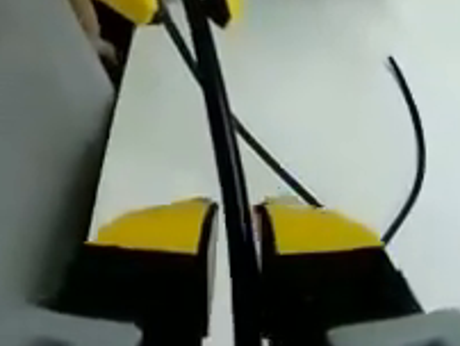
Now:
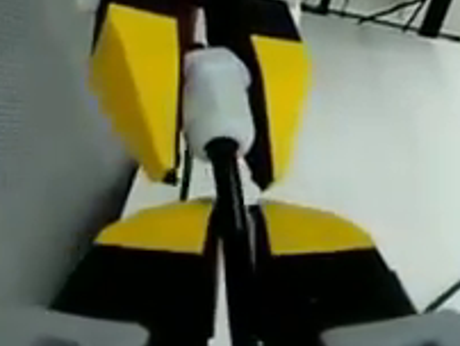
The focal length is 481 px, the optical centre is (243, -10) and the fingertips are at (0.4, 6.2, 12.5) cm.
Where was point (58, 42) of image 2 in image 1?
[21, 11]
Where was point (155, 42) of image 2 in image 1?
out of view
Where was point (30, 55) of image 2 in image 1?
out of view
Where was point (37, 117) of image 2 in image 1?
[11, 81]
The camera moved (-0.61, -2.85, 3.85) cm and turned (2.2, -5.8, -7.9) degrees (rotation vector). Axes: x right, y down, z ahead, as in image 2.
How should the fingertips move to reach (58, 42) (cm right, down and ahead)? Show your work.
Same point in image 1: (21, 11)
Lens distortion: too large to triangulate
Depth ≈ 32.3 cm
Right of the camera ≈ -13.1 cm
Down from the camera ≈ 3.7 cm
From the fingertips = (right, down, depth) - fingertips = (-13.1, 3.7, 32.3) - (0.4, 6.2, 12.5) = (-13.5, -2.5, 19.8) cm
Between the fingers? no
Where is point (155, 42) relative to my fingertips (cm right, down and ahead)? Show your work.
Same point in image 1: out of view, so can't triangulate
Depth ≈ 13.5 cm
Right of the camera = (x - centre x) · depth / focal length = (155 - 243) · 13.5 / 481 = -2.5 cm
Down from the camera = (y - centre y) · depth / focal length = (42 - (-10)) · 13.5 / 481 = 1.5 cm
From the fingertips = (right, down, depth) - fingertips = (-2.5, 1.5, 13.5) - (0.4, 6.2, 12.5) = (-2.9, -4.7, 1.0) cm
Between the fingers? no
